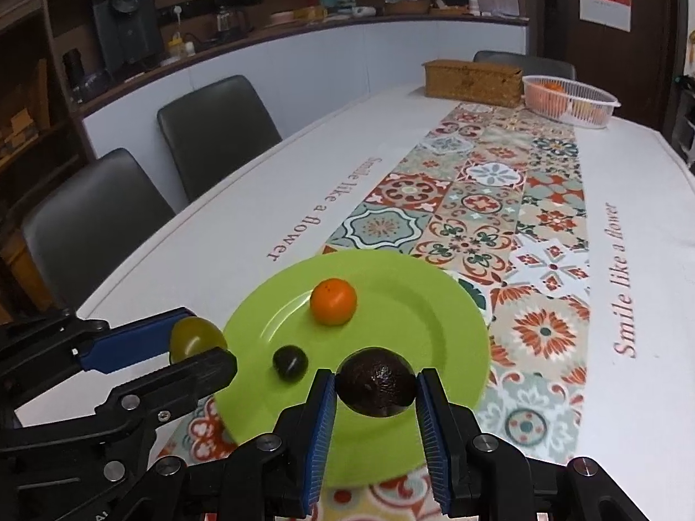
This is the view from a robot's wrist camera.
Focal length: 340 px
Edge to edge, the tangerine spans four centimetres.
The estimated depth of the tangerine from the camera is twenty-seven centimetres.
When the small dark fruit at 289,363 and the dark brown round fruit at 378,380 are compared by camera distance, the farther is the small dark fruit.
